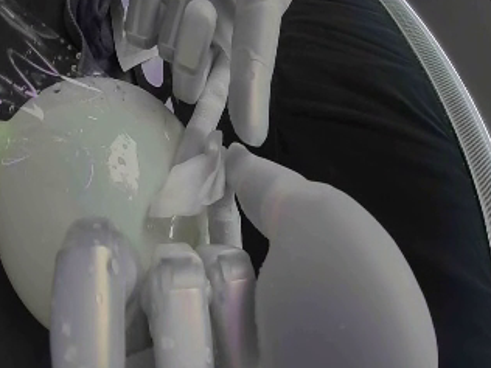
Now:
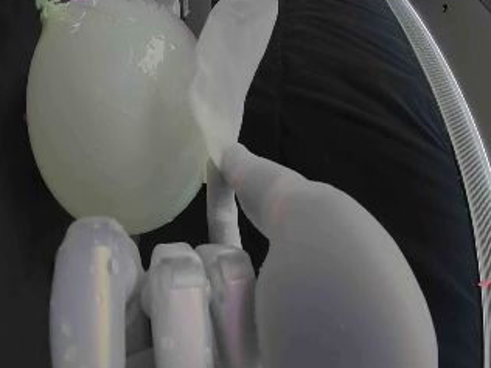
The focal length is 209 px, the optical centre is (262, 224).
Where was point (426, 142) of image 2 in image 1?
[429, 133]
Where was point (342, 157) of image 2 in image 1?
[347, 166]
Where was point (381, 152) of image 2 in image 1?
[385, 154]
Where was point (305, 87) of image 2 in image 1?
[302, 98]
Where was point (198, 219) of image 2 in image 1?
hidden
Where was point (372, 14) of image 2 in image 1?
[361, 9]
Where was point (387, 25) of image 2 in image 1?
[377, 17]
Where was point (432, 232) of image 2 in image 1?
[443, 227]
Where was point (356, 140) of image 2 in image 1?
[359, 145]
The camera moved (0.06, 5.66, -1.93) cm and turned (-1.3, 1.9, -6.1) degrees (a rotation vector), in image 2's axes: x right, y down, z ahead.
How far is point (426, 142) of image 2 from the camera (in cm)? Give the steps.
Match in image 1: (429, 133)
Lens distortion: too large to triangulate
Estimated depth ~ 103.7 cm
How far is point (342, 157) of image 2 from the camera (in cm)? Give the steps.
Match in image 1: (347, 166)
Lens distortion: too large to triangulate
Estimated depth ~ 85.2 cm
